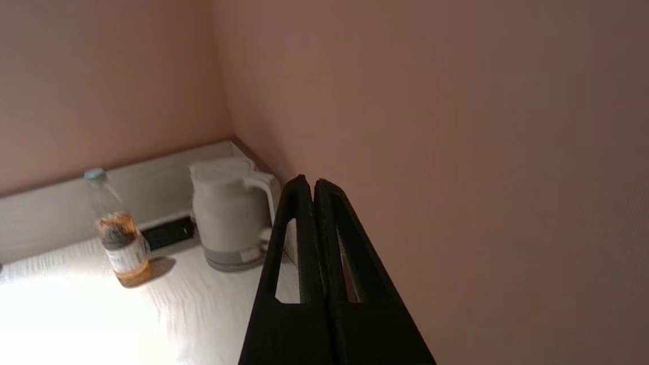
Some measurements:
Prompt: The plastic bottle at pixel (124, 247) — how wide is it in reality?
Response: My estimate is 6.1 centimeters.

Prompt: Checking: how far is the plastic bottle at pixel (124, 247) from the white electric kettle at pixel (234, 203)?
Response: Looks like 21.6 centimeters.

